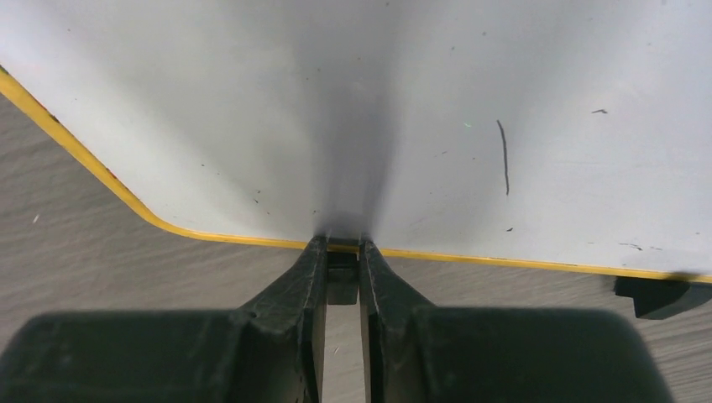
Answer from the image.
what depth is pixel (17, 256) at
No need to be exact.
approx. 18 cm
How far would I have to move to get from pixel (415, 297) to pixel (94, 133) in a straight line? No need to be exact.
approx. 9 cm
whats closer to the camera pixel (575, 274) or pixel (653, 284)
pixel (653, 284)
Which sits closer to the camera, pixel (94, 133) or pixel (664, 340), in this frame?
pixel (94, 133)
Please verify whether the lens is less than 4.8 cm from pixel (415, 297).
no
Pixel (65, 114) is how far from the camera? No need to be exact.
approx. 9 cm
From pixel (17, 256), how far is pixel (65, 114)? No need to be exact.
approx. 15 cm
